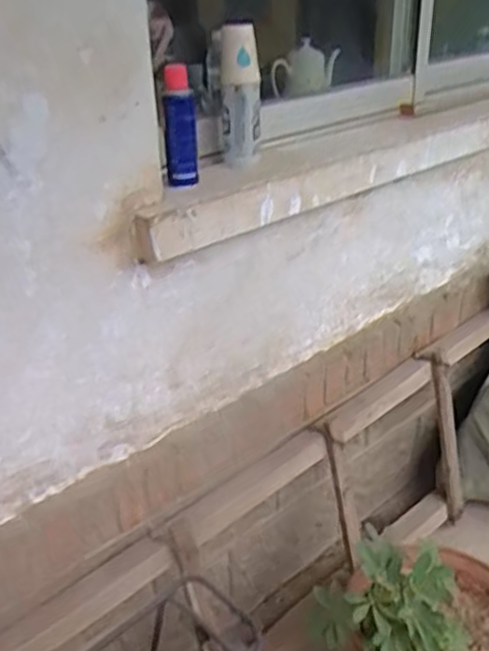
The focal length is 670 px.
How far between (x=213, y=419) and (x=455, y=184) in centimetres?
85.2

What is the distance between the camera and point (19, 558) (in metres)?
1.025

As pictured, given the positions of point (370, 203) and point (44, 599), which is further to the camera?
point (370, 203)

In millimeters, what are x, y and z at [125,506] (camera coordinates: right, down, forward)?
(-204, 311, 1139)

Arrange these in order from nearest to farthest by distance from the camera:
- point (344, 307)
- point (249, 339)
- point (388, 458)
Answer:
point (249, 339), point (344, 307), point (388, 458)

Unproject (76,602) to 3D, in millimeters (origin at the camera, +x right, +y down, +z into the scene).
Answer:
(-269, 445, 1061)

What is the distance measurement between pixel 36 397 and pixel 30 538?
0.755ft

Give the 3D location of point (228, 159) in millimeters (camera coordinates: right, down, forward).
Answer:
(-29, -295, 1205)

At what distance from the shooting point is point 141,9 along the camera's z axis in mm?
1000

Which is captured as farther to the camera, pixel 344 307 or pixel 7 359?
pixel 344 307

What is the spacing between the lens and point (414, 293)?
163.7 cm

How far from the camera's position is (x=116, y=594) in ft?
3.532

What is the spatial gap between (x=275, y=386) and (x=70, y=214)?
600 millimetres

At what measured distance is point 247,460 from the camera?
1302 millimetres

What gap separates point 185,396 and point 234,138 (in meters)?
0.467

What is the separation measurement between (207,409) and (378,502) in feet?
2.371

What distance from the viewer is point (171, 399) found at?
1.193 metres

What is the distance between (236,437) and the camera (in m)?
1.310

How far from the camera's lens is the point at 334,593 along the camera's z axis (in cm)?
117.1

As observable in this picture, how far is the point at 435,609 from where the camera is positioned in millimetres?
1076

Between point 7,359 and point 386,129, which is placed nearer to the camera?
point 7,359

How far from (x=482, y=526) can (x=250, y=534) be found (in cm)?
66.1

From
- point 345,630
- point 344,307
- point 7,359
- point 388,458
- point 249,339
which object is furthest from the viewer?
point 388,458
